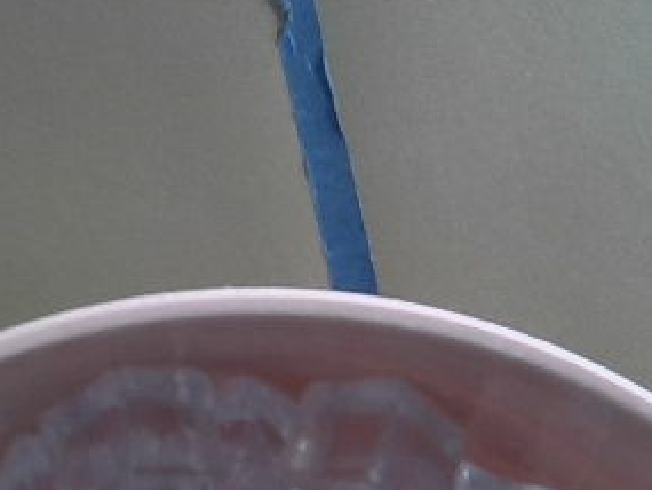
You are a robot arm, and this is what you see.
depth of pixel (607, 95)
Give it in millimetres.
249
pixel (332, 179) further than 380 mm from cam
No
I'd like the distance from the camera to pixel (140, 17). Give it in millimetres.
236
